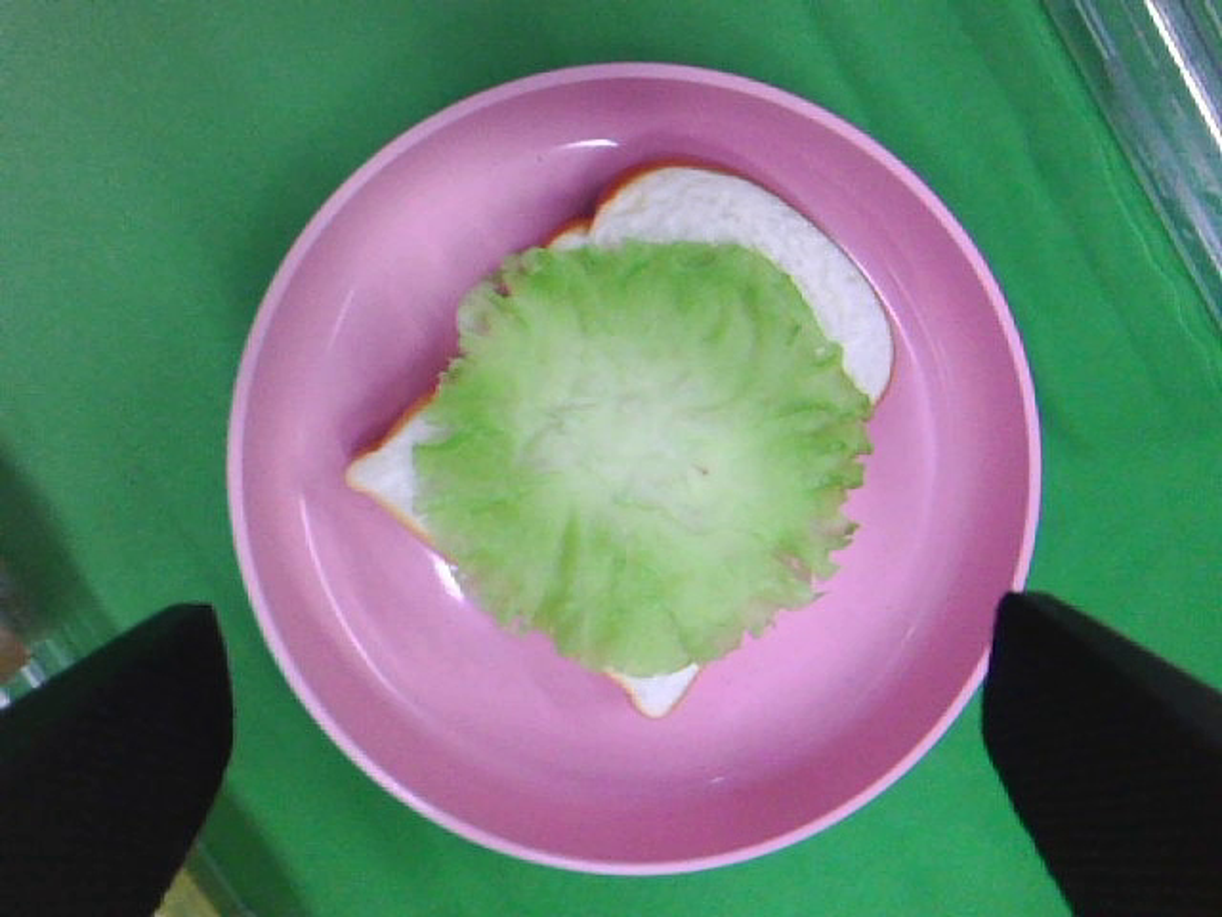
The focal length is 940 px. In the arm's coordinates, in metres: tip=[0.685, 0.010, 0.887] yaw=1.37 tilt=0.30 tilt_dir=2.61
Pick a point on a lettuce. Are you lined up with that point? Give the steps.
Lettuce: pixel (640, 449)
Where the gripper would land: (548, 501)
Offset right in the picture ≈ 0.024 m
Offset up in the picture ≈ 0.014 m
Picture right, in the arm's axes = (cos(yaw), sin(yaw)) = (cos(1.37), sin(1.37)) = (0.199, 0.980)
Picture up, in the arm's axes = (-sin(yaw), cos(yaw)) = (-0.980, 0.199)
Move = offset right × picture right + offset up × picture up = 0.024 × (0.199, 0.980) + 0.014 × (-0.980, 0.199) = (-0.009, 0.026) m
Target = tip + move = (0.685, 0.010) + (-0.009, 0.026) = (0.676, 0.036) m
Distance to move = √((-0.009)² + 0.026²) = 0.028 m
Lined up (within 0.02 m)? 0.028 ≥ 0.02, so no
